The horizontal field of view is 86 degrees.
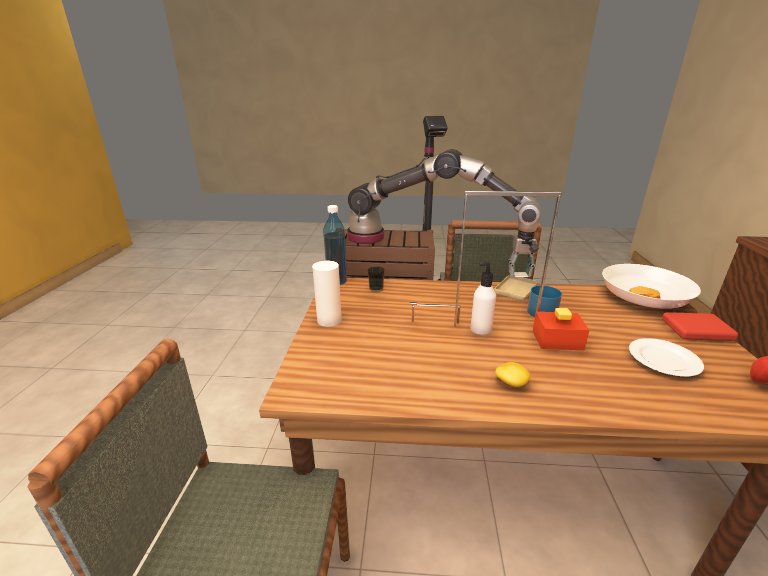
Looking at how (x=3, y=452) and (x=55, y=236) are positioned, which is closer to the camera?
(x=3, y=452)

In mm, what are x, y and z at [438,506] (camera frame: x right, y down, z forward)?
(219, 880, 1646)

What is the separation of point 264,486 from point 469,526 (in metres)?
0.836

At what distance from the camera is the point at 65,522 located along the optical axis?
750 mm

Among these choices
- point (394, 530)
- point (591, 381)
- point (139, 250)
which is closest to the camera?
point (591, 381)

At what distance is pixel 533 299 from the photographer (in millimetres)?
1512

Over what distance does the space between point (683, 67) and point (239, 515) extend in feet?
14.050

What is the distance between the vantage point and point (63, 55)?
11.372ft

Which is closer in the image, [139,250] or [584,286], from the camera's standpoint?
[584,286]

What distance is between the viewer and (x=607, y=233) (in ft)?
15.292

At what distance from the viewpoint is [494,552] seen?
1483mm

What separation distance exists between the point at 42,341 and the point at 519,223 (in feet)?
10.111

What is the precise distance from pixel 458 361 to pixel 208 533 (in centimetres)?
84.4

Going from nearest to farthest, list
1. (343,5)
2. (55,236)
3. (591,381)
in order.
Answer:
(591,381) → (55,236) → (343,5)

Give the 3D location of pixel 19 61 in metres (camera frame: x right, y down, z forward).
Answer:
(-2.750, -1.709, 3.085)

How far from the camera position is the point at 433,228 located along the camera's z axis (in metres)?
4.846

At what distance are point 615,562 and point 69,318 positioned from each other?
3563 mm

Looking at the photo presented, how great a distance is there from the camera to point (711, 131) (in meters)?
2.958

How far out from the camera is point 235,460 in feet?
6.077

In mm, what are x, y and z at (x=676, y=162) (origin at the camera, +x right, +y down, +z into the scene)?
(2392, -1026, 3344)

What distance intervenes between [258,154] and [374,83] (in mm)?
2010

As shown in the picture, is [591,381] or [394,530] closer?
[591,381]

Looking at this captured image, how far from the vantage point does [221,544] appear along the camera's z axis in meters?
1.065
